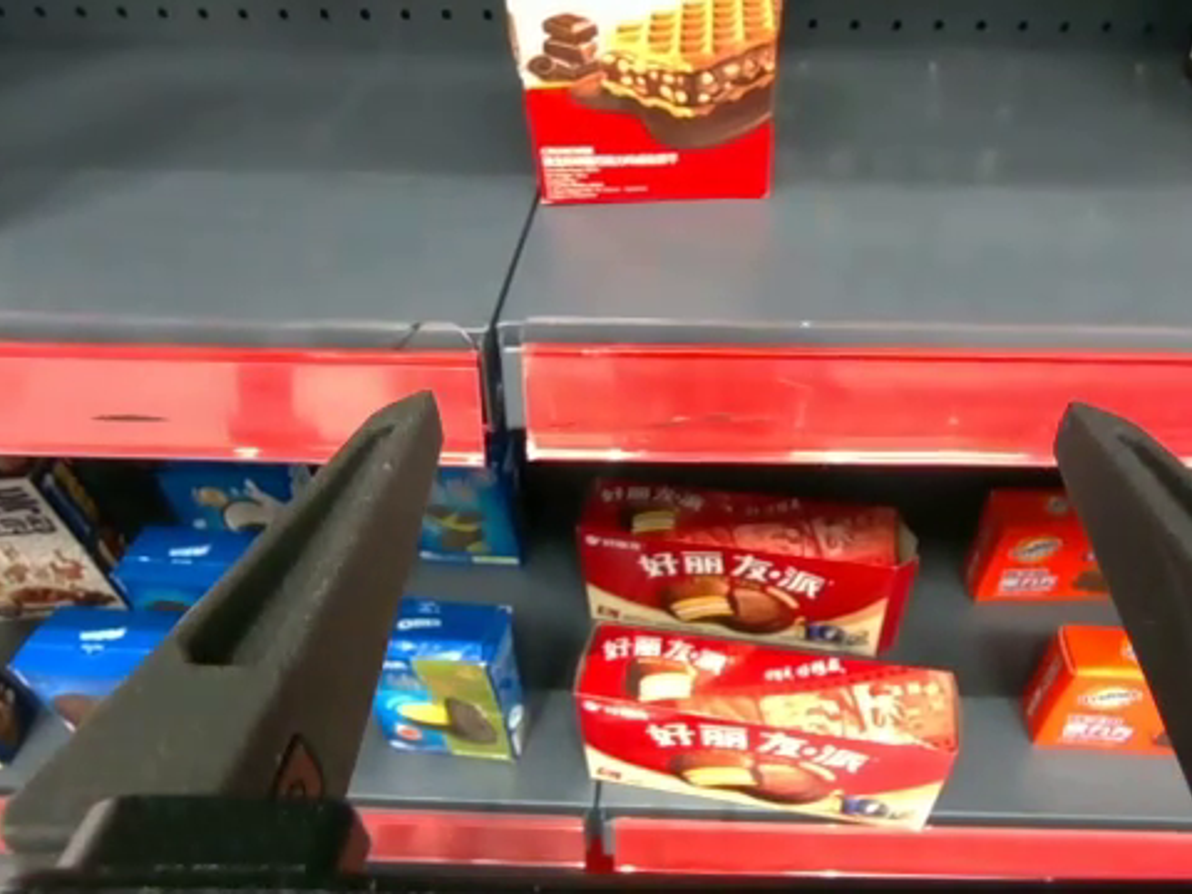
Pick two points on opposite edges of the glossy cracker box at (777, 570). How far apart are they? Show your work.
True span ≈ 24.3 cm
Endpoints: (579, 549), (910, 584)
Span in the image = √((910 − 579)² + (584 − 549)²) = 333 px
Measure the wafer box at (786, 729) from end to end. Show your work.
True span ≈ 23.1 cm
Endpoints: (576, 700), (955, 754)
Span in the image = √((955 − 576)² + (754 − 700)²) = 383 px
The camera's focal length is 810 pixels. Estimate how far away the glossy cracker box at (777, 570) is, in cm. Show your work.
Depth = focal length × true span / span in the image = 810 × 24.3 / 333 = 59.1 cm
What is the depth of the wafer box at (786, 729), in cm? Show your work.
Depth = focal length × true span / span in the image = 810 × 23.1 / 383 = 48.9 cm
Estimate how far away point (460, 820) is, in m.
0.564
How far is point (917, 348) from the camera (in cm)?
27.5
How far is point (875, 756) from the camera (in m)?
0.489
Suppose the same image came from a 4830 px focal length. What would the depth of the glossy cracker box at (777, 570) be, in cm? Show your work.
Depth = focal length × true span / span in the image = 4830 × 24.3 / 333 = 352.5 cm
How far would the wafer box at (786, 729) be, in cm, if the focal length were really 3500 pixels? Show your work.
Depth = focal length × true span / span in the image = 3500 × 23.1 / 383 = 211.1 cm
